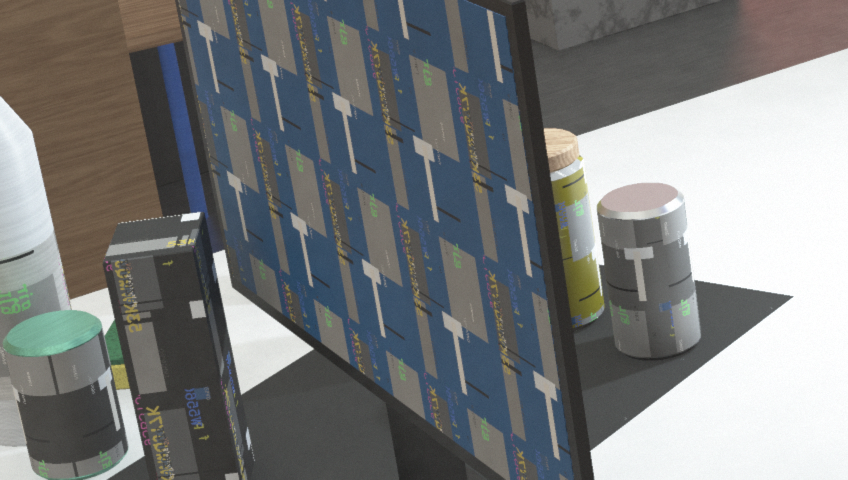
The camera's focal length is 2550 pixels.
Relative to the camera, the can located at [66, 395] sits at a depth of 1.86 meters.
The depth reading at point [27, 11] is 3.25 meters.
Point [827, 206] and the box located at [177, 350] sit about 0.65 meters from each other.
